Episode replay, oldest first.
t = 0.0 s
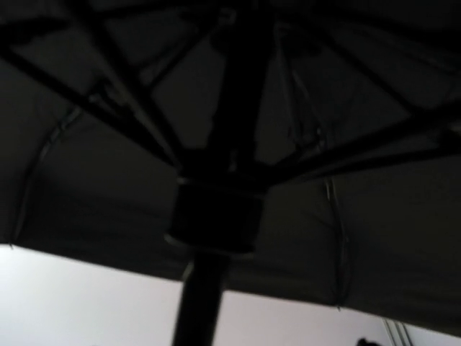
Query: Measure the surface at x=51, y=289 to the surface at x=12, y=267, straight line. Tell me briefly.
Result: Roughly 0.088 m.
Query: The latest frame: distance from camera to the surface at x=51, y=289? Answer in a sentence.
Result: Its depth is about 0.640 m.
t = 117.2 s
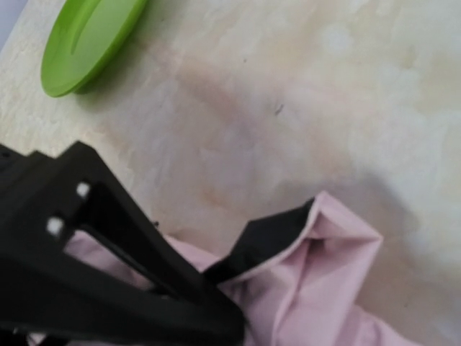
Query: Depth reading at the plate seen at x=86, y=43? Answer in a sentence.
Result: It's 0.289 m away.
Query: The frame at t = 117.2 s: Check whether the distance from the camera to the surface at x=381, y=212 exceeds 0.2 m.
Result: no
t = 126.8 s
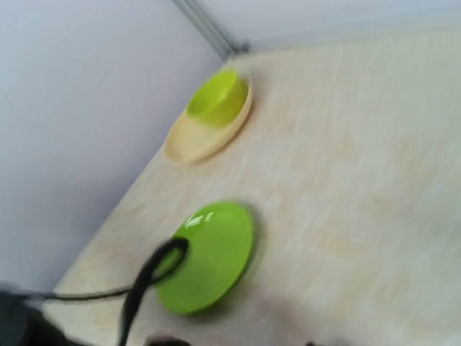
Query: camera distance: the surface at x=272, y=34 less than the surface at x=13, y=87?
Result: no
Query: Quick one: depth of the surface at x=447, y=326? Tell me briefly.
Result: Somewhere near 0.241 m.
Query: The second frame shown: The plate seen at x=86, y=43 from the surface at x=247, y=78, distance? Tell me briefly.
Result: Roughly 0.188 m.
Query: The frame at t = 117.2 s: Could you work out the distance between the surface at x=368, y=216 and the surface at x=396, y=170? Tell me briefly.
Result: Somewhere around 0.018 m.
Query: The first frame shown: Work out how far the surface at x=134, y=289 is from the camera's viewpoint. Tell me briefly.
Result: Depth: 0.681 m.
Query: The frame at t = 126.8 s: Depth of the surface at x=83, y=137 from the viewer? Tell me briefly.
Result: Approximately 0.721 m.
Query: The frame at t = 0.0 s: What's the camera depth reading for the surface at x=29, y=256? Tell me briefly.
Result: Maybe 0.644 m.
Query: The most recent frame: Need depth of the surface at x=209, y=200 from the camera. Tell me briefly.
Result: About 0.539 m from the camera.
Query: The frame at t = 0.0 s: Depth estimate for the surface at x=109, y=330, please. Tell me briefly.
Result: Looks like 0.651 m.
